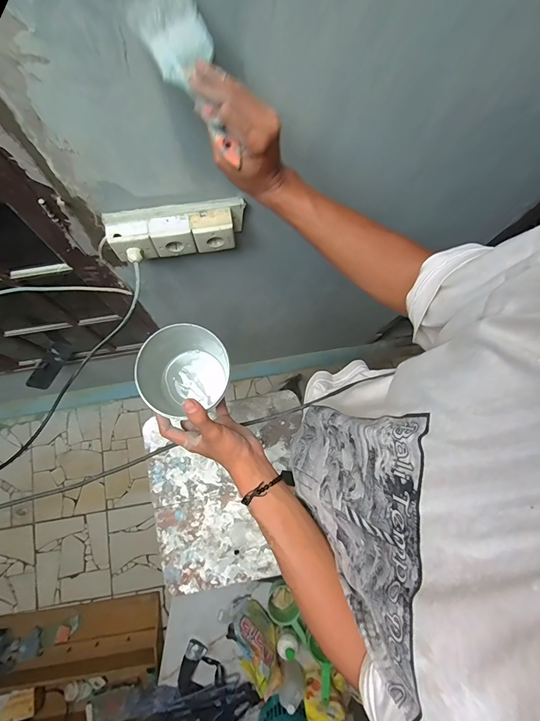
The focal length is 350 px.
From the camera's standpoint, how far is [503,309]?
0.246 metres

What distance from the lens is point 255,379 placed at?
2.415 metres

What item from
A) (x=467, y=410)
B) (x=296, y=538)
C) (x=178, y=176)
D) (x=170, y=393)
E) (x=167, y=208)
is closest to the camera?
(x=467, y=410)

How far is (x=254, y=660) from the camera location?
4.269ft

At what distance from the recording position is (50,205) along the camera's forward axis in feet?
2.218

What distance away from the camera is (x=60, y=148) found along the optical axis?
1.843ft

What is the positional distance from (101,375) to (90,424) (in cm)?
48.5

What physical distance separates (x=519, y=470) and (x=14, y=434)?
2.887 metres

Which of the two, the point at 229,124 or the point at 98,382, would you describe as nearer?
the point at 229,124

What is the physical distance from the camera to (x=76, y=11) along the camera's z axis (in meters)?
0.396

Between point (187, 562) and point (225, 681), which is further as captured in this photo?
point (225, 681)

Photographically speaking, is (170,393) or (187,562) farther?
(187,562)

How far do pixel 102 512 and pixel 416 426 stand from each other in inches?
98.97

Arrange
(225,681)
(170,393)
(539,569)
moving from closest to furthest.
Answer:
(539,569), (170,393), (225,681)

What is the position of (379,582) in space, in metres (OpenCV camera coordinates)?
(0.082, 0.168, 0.267)

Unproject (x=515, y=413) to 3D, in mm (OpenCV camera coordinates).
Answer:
(133, 29, 196)

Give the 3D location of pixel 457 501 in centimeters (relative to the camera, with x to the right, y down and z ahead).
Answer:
(10.9, 8.2, 20.8)

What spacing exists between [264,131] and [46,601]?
2842 mm

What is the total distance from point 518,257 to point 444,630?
0.252 m

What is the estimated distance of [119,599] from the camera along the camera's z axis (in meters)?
2.133

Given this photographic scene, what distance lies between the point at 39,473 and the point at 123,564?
31.97 inches

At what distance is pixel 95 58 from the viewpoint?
0.444m

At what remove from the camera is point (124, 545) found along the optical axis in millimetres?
2221
